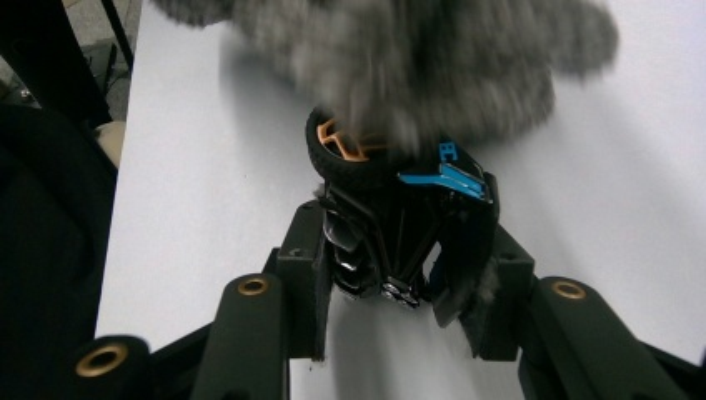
Prompt: When you look at this photo, can you tell me which of the two, the spot at pixel (55, 272) or the spot at pixel (348, 234), is positioned farther away from the camera that took it? Tell me briefly.
Response: Looks like the spot at pixel (55, 272).

Prompt: Work out whether the spot at pixel (104, 224) or the small black toy car at (392, 219) is the more distant one. Tell me briefly.
Response: The spot at pixel (104, 224) is the more distant one.

Prompt: Please tell me the depth of the spot at pixel (185, 72) as seen from the camera. Tell me briefly.
Response: Close to 178 millimetres.

